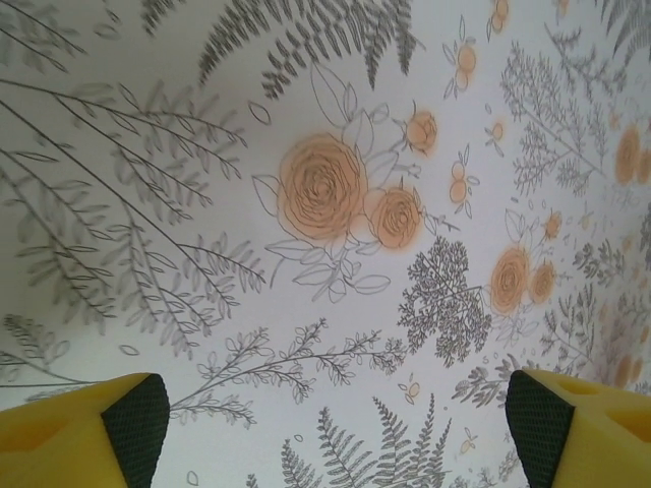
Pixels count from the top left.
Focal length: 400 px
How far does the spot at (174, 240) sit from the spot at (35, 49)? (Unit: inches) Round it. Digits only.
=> 2
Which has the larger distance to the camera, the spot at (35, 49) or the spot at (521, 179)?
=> spot at (521, 179)
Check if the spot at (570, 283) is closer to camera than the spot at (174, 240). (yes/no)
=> no
